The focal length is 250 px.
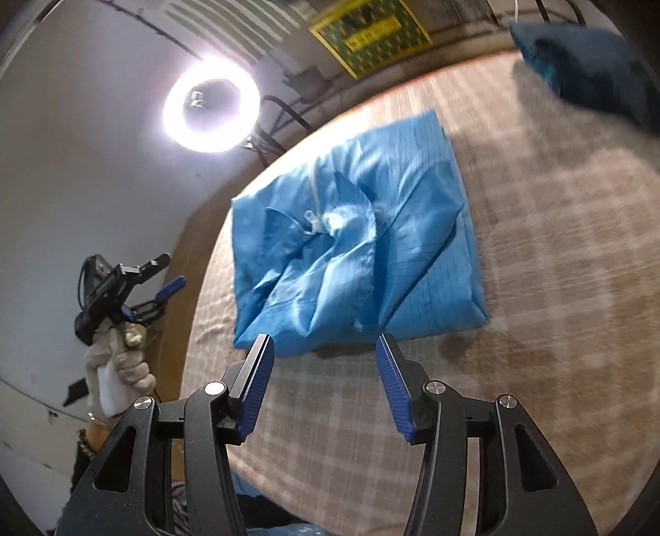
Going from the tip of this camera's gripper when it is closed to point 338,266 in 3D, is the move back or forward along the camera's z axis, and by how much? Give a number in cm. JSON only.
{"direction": "forward", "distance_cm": 5.9}

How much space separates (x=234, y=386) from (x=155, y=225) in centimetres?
270.4

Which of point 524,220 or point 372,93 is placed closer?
point 524,220

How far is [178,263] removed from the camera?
2.062 meters

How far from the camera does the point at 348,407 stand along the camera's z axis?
7.69 inches

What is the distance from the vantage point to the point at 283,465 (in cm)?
20.9

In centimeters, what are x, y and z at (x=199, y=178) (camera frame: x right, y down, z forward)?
(-112.2, -84.5, 196.5)

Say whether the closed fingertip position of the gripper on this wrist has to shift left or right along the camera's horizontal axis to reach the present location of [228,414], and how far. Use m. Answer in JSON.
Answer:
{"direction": "left", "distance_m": 0.030}

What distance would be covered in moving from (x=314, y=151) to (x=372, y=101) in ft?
0.496

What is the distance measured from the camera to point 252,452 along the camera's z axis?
0.244 metres

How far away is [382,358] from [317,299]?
105 millimetres

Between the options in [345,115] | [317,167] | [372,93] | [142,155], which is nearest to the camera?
[317,167]

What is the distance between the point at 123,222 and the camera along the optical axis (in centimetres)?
182.8

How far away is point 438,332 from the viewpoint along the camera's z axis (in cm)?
16.6

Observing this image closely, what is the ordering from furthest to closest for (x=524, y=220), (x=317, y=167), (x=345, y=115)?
(x=345, y=115) → (x=317, y=167) → (x=524, y=220)

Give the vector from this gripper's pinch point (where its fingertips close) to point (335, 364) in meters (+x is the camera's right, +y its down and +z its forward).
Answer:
(0.009, 0.048, 0.094)

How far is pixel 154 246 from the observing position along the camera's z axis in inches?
84.20

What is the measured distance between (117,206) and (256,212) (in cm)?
243.9

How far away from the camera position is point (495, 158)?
0.190 meters

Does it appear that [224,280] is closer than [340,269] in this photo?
No

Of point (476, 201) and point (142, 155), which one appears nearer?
point (476, 201)

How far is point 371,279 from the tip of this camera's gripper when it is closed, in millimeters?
62

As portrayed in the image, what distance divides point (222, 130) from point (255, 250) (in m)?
0.474

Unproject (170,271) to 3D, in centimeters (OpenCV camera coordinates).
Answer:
(-151.5, -1.8, 216.8)

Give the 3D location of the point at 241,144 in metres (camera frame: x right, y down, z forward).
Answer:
(-0.235, -0.359, 0.618)

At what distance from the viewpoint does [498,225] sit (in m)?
0.172

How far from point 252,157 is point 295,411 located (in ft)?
6.340
